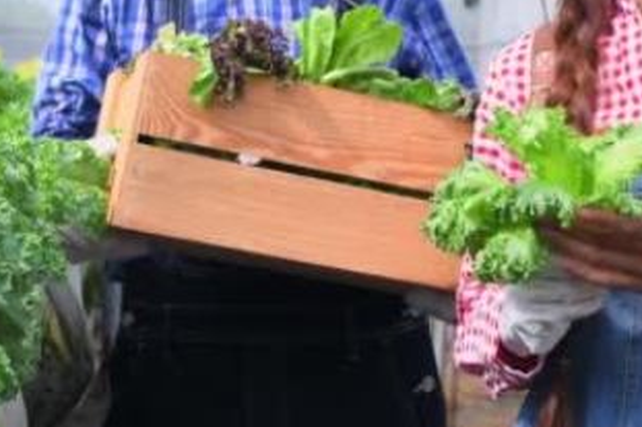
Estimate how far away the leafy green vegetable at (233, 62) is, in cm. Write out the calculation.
Edges: (153, 49), (286, 42)
Actual size ≈ 19.2 cm
Size in the image = √((286 − 153)² + (49 − 42)²) = 133 px
Focal length ≈ 1720 px
Depth = focal length × actual size ÷ size in the image = 1720 × 19.2 ÷ 133 = 248.3 cm
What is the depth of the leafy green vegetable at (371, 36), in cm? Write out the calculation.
Edges: (334, 36), (403, 36)
Actual size ≈ 10.4 cm
Size in the image = 403 − 334 = 69 px
Depth = focal length × actual size ÷ size in the image = 1720 × 10.4 ÷ 69 = 259.2 cm
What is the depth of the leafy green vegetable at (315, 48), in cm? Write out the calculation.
Edges: (315, 8), (315, 81)
Actual size ≈ 11.1 cm
Size in the image = 81 − 8 = 73 px
Depth = focal length × actual size ÷ size in the image = 1720 × 11.1 ÷ 73 = 261.5 cm
